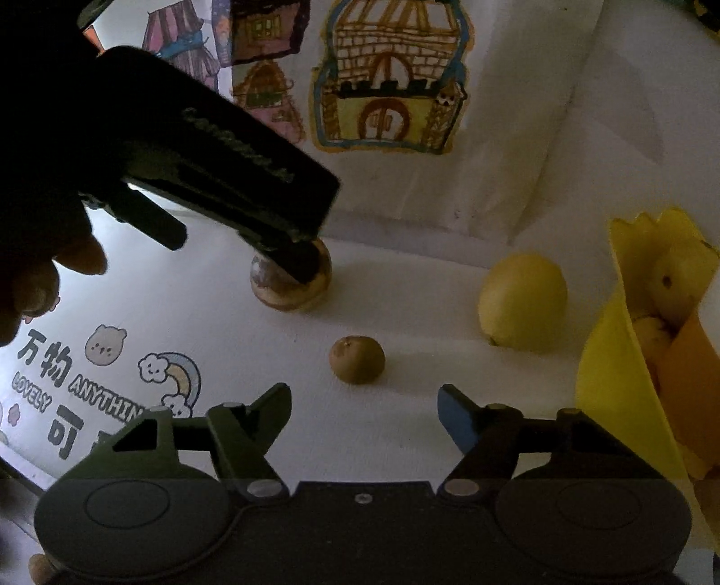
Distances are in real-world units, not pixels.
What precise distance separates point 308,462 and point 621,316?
163 millimetres

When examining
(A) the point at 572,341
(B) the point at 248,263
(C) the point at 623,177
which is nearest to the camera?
(C) the point at 623,177

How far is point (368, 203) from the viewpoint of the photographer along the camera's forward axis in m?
0.21

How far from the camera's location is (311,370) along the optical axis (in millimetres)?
188

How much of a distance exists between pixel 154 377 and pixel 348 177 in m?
0.17

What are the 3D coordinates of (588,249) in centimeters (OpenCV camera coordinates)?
(16.2, -4.4, 20.1)

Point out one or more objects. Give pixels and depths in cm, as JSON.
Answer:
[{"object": "lemon", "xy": [522, 300], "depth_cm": 17.2}, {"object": "yellow bowl", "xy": [621, 387], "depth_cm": 10.3}, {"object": "bench", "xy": [405, 315], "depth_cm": 21.3}, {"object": "small brown fruit", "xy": [357, 360], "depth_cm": 17.1}]

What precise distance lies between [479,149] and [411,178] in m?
0.05

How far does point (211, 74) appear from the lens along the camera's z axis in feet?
0.50

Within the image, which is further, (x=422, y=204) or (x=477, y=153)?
(x=422, y=204)

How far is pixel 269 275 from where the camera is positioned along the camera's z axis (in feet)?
0.59

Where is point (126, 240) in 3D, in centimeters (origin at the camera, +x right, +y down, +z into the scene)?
(-21.7, -6.4, 24.7)

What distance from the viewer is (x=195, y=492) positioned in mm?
50

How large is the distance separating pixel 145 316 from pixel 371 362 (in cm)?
16.4

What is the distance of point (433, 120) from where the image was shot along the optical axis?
0.16 m

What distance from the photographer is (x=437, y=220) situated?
220 mm

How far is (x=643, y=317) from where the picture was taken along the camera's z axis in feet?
0.50

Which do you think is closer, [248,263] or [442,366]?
[442,366]
